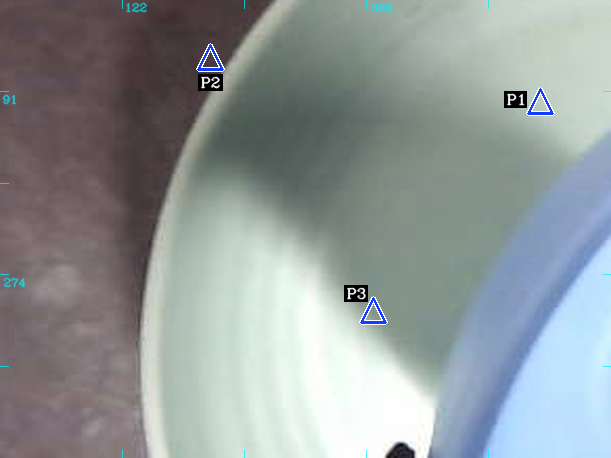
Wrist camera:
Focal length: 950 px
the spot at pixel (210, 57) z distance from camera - 194 mm
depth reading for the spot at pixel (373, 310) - 198 mm
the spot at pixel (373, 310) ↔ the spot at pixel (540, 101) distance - 56 mm
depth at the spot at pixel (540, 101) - 194 mm
